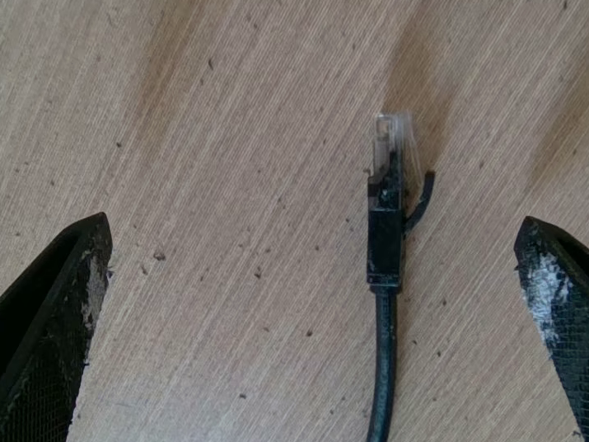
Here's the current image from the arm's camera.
Distance of the spot at pixel column 423, row 240 from the lens?
Answer: 13.3 cm, roughly.
Distance of the spot at pixel column 482, row 197 from the lens?
Answer: 13.2 cm, roughly.
Distance of the spot at pixel column 254, row 82 from the lens?
Answer: 12.7 cm, roughly.
Distance of the spot at pixel column 474, row 58 from the lens?
Answer: 12.6 cm, roughly.
Distance of the spot at pixel column 143, row 98 from the lens?
Answer: 12.8 cm, roughly.
Distance of the spot at pixel column 212, row 434 from the lens?
Answer: 14.4 cm, roughly.
What's the camera's distance to the spot at pixel column 572, row 337?
Answer: Depth: 9.3 cm.
The spot at pixel column 254, row 82 from the spot at pixel column 423, row 240, distance?
Answer: About 5.6 cm.
